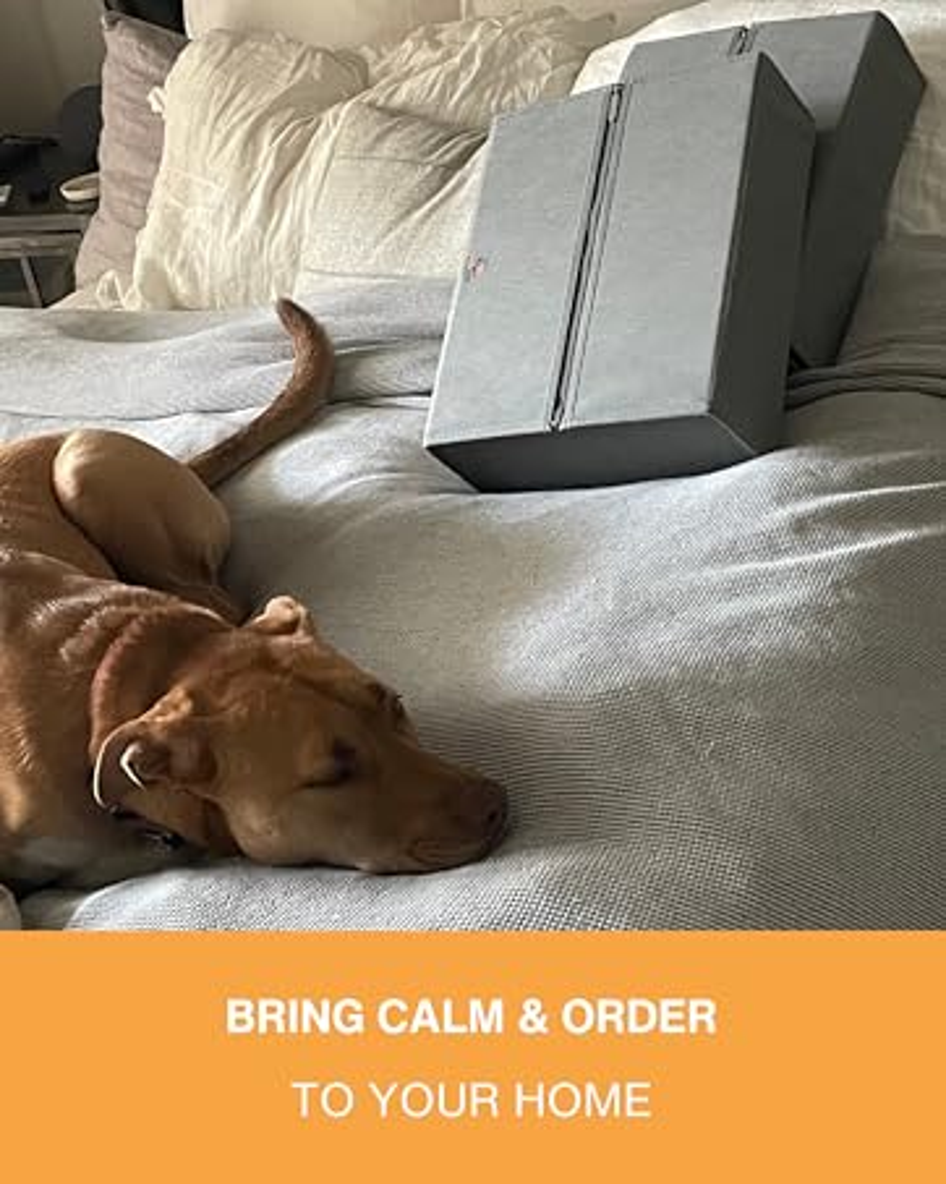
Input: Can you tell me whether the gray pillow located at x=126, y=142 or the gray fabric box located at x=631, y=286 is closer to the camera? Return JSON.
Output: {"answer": "gray fabric box"}
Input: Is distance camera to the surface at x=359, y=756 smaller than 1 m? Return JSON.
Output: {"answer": false}
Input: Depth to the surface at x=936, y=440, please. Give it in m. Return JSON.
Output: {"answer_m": 2.07}
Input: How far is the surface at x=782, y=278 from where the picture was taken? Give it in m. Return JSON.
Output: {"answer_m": 2.17}
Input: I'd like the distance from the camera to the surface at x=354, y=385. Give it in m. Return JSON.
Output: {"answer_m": 2.45}
